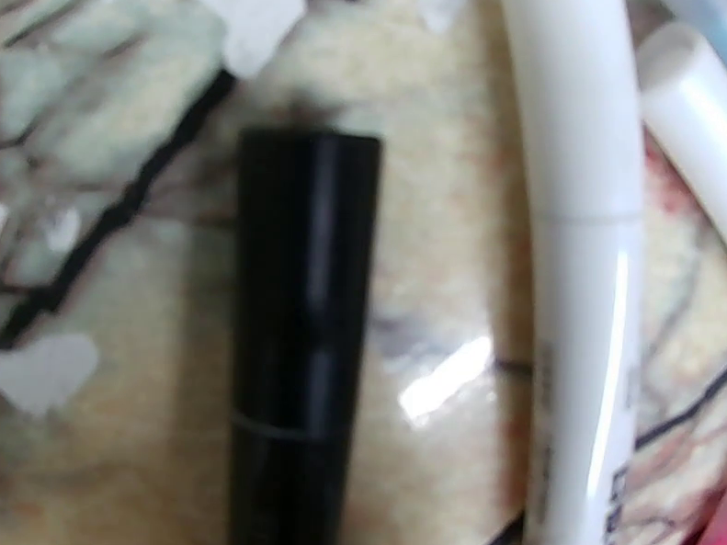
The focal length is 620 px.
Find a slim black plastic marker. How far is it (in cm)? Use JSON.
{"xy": [301, 300], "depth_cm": 5.8}
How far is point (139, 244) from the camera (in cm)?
7.0
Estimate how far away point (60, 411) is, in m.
0.076
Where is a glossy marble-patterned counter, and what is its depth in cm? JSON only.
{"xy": [444, 382], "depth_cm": 7.9}
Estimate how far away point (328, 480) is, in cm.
6.6
